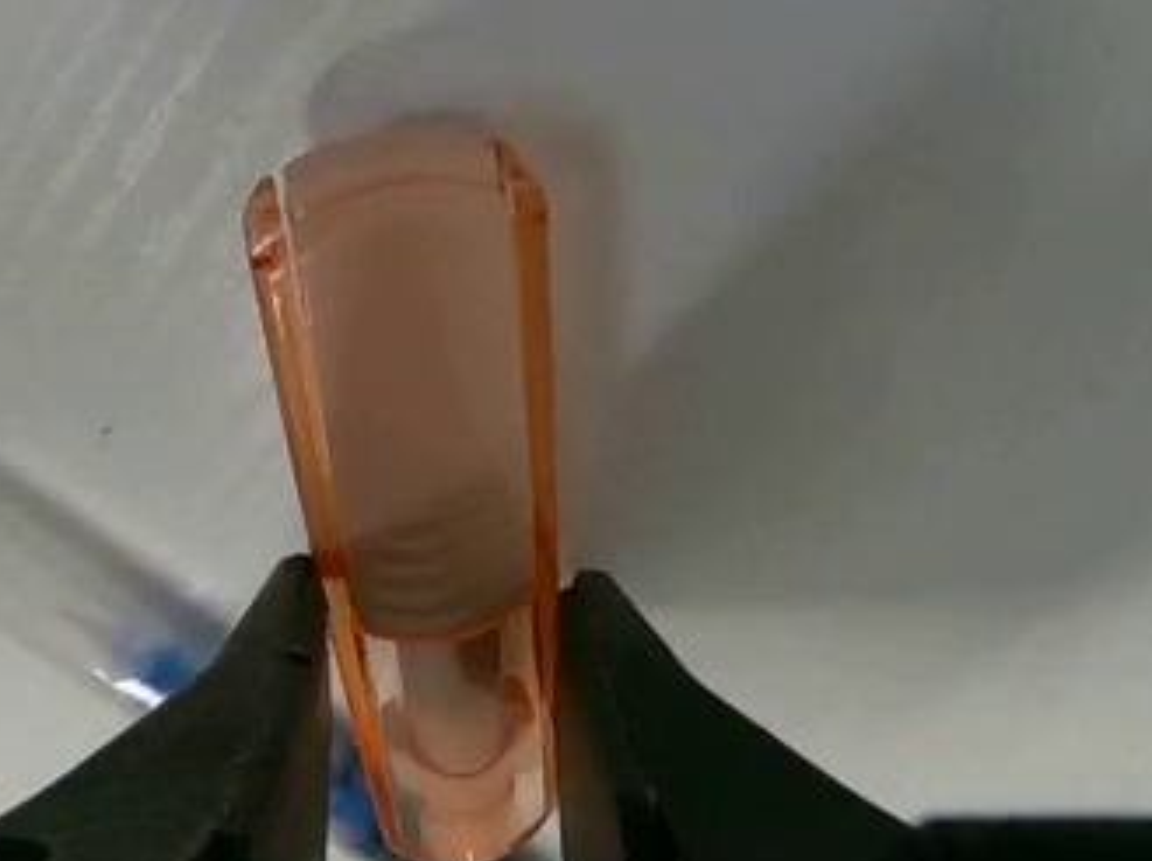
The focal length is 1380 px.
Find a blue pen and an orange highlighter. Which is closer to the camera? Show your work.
Blue pen: pixel (68, 565), depth ~ 16.3 cm
Orange highlighter: pixel (404, 365), depth ~ 13.0 cm
Comparison: 13.0 < 16.3
Closer to the camera: orange highlighter
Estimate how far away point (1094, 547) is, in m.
0.141
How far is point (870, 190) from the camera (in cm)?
12.7
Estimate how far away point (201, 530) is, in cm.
15.7
